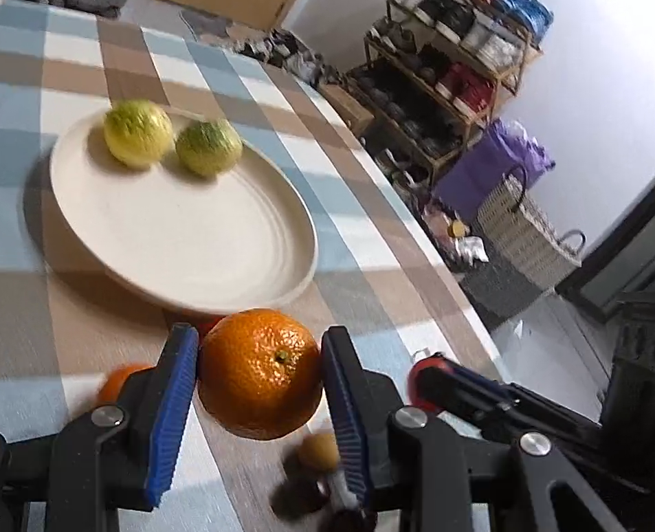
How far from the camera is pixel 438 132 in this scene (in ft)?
5.634

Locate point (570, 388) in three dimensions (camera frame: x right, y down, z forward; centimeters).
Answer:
(119.6, 60.5, 175.4)

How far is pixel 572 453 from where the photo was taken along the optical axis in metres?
0.206

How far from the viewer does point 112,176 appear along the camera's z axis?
273 mm

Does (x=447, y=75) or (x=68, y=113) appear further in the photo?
(x=447, y=75)

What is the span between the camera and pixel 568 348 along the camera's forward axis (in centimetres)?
203.7

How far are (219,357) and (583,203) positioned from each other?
1818 millimetres

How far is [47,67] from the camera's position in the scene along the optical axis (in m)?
0.308

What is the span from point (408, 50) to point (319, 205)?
1.615m

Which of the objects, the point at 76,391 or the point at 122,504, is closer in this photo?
the point at 122,504

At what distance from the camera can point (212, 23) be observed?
6.982 feet

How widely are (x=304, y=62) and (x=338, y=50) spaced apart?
0.374m

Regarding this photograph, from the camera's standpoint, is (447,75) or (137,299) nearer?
(137,299)

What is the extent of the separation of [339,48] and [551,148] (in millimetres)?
1405

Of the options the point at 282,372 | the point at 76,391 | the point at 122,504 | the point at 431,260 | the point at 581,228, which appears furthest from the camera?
the point at 581,228

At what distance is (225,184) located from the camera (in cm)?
34.6

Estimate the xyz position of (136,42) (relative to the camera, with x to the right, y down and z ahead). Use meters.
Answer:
(-0.234, -0.281, 0.438)

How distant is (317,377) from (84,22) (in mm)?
528

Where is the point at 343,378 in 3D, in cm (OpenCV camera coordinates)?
(0.4, 2.7, 10.0)

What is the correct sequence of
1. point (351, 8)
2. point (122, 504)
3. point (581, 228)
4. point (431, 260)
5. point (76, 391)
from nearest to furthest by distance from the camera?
point (122, 504) → point (76, 391) → point (431, 260) → point (581, 228) → point (351, 8)

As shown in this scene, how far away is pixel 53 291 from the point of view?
198mm

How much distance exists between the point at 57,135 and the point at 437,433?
326 millimetres

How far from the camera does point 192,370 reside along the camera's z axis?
107 millimetres
